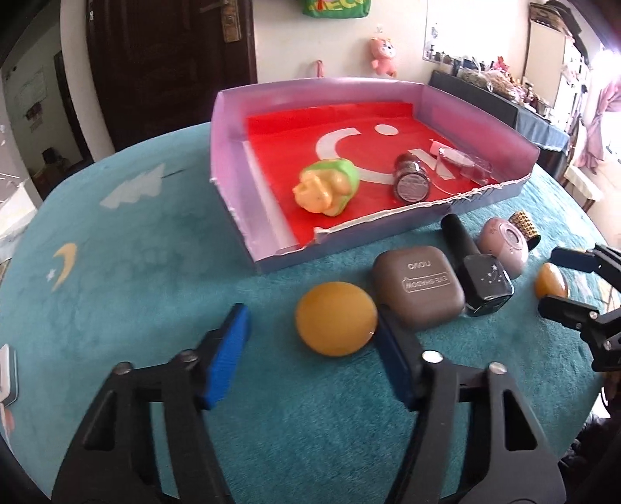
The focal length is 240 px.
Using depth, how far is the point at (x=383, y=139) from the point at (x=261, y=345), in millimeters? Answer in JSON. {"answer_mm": 263}
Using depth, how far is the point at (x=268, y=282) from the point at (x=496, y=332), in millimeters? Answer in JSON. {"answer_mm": 145}
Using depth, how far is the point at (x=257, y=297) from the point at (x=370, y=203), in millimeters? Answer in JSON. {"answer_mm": 109}
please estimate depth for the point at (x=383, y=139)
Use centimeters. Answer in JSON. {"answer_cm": 26}
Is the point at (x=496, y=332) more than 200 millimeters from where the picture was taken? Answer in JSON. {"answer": false}
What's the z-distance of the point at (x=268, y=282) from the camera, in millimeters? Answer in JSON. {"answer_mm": 135}
